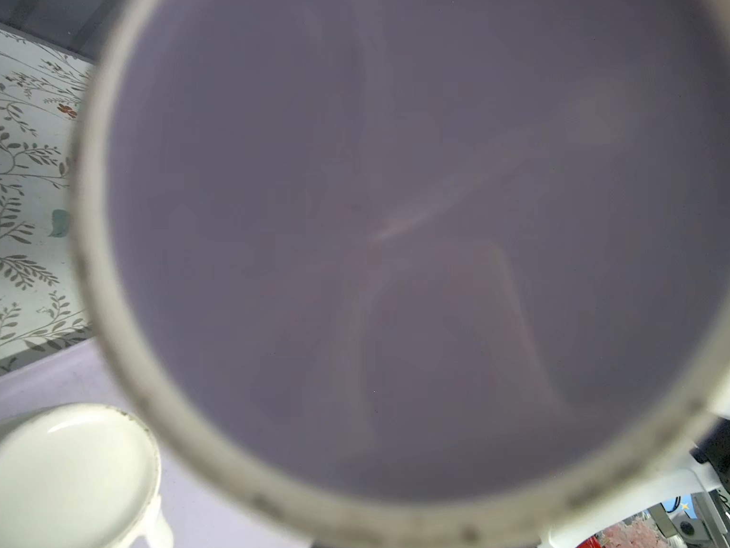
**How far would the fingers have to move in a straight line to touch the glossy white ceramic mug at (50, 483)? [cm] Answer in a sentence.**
Distance is 11.9 cm.

